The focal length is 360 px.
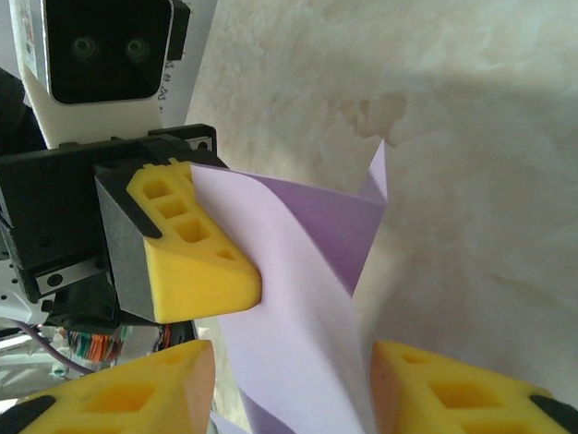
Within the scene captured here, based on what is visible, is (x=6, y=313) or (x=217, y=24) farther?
(x=217, y=24)

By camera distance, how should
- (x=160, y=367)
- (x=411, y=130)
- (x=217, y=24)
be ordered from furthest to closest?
(x=217, y=24)
(x=411, y=130)
(x=160, y=367)

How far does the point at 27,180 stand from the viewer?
0.420 ft

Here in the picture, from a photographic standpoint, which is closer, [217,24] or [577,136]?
[577,136]

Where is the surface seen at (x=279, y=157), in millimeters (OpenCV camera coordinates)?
(-8, -48, 292)

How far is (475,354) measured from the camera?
5.02 inches

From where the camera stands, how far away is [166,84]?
659 mm

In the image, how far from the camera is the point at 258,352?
138mm

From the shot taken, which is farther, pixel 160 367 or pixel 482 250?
pixel 482 250

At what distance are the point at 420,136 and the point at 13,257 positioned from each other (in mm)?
180

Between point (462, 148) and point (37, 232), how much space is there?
170 mm

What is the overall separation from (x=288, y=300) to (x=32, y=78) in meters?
0.124

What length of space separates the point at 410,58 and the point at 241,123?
23.4 centimetres

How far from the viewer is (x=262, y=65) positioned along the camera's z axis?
360 mm

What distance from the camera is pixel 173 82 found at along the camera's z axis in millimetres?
661

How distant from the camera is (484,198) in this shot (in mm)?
135

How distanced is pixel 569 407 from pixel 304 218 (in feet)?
0.216

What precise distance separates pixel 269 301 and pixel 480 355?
0.077m

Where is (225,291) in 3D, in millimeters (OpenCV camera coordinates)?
(-21, 25, 120)

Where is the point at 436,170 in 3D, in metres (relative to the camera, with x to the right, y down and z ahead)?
(0.064, -0.020, 0.157)

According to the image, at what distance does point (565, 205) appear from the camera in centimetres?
11.1

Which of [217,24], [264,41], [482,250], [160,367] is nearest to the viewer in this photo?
[160,367]

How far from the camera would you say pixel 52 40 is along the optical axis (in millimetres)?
117
